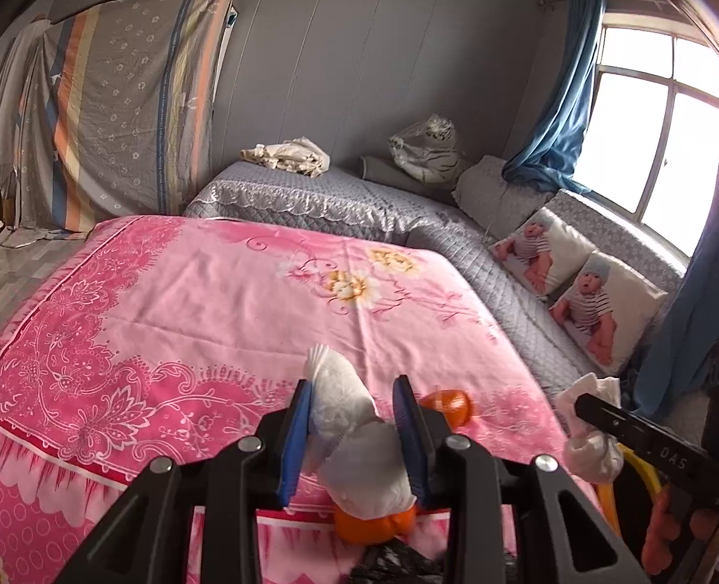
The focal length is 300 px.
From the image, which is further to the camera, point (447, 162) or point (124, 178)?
point (447, 162)

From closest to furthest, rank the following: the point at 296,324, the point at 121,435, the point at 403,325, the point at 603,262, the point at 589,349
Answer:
the point at 121,435
the point at 296,324
the point at 403,325
the point at 589,349
the point at 603,262

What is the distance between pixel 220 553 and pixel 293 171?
1.698m

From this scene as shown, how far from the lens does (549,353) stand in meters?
0.702

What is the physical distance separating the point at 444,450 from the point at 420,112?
7.739 ft

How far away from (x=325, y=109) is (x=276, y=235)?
1.772 m

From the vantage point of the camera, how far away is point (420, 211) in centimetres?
152.6

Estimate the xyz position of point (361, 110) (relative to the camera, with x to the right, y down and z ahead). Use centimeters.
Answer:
(1.9, -130.7, 186.8)

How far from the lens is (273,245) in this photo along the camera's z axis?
1.566 ft

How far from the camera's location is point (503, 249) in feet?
4.078

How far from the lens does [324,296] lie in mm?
389

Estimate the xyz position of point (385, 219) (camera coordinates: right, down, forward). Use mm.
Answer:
(119, -331, 1335)

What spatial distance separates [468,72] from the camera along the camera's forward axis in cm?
176.5

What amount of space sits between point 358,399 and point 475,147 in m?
2.535

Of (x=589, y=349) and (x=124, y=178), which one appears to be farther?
(x=124, y=178)

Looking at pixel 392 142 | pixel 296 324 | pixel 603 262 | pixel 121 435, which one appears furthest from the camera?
pixel 392 142

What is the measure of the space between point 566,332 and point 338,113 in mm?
1925

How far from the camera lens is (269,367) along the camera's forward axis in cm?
26.8

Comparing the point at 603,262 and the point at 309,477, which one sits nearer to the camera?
the point at 309,477

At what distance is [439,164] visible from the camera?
194.1 cm

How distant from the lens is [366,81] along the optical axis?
68.93 inches

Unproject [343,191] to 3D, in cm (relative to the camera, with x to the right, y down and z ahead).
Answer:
(-7.6, -49.7, 141.7)

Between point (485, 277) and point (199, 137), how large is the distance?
1663 mm
